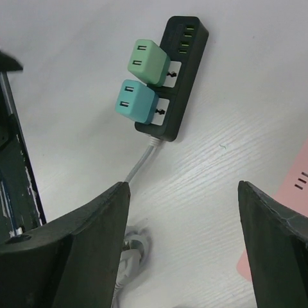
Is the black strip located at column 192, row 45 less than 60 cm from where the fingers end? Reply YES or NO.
YES

